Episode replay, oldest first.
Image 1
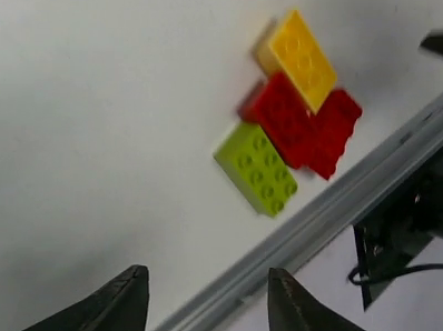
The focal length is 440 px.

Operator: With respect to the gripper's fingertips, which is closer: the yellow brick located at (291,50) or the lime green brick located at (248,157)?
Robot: The lime green brick
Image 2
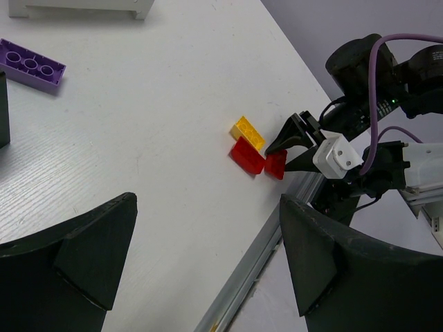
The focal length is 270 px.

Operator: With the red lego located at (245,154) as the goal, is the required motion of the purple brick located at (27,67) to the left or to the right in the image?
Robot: Right
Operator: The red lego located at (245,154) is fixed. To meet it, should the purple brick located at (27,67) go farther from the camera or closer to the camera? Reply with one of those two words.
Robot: Farther
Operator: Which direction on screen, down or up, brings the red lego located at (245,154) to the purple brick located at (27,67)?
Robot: Up
